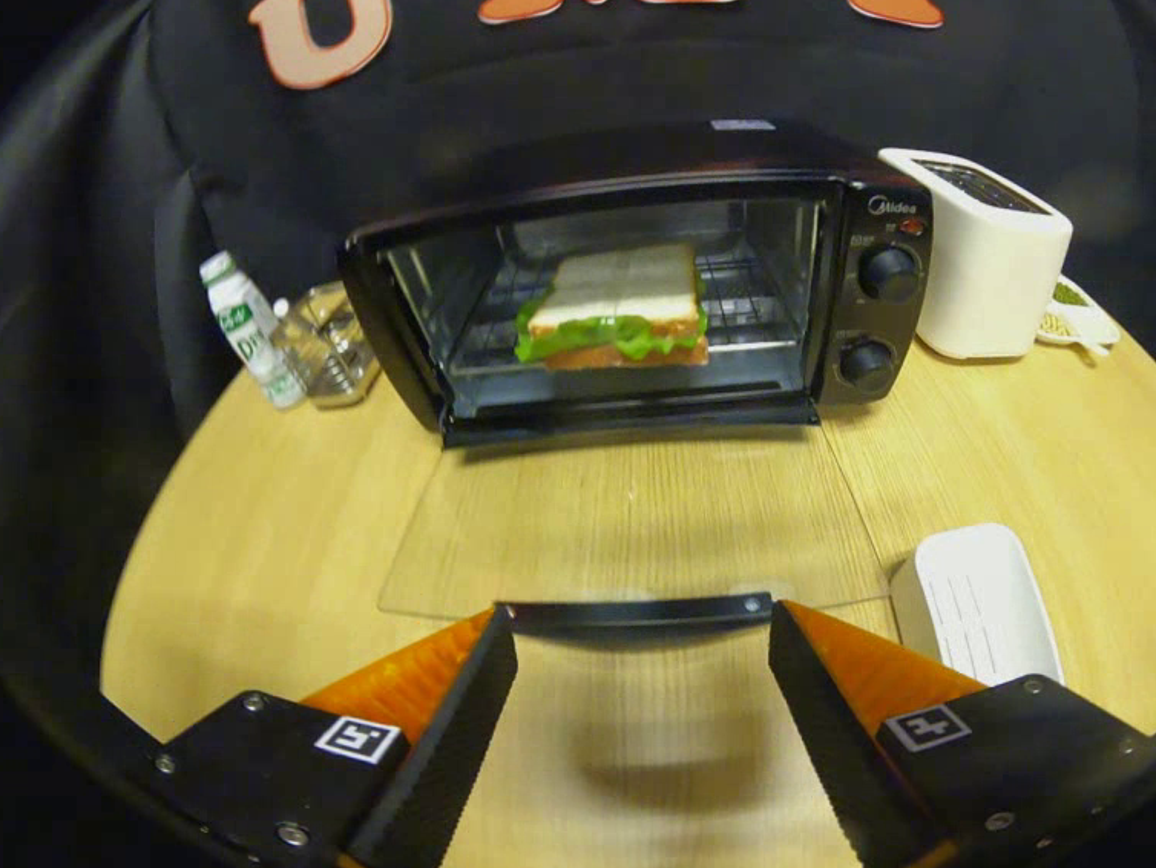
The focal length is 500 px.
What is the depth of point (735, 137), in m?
0.277
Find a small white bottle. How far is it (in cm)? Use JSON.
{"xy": [252, 330], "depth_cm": 35.0}
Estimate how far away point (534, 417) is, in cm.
31.9
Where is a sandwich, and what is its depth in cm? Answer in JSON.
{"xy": [617, 307], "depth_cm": 27.3}
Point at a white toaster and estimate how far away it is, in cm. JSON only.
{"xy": [983, 253], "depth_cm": 26.5}
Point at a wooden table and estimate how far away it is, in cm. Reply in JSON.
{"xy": [281, 512], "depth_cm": 31.6}
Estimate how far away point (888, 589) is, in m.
0.227
